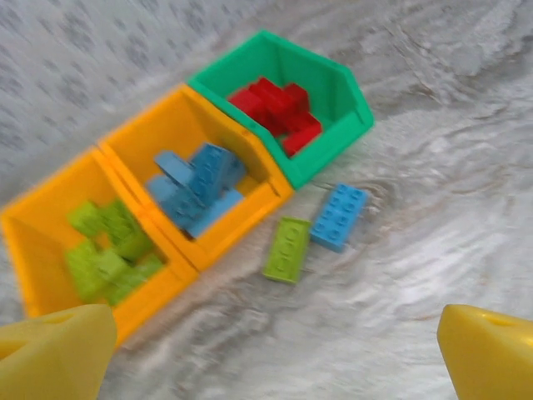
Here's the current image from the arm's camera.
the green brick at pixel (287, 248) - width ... 3.4 centimetres
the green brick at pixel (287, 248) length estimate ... 6.5 centimetres
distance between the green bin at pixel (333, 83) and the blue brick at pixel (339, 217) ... 14.8 centimetres
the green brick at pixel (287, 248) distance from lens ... 31.8 centimetres
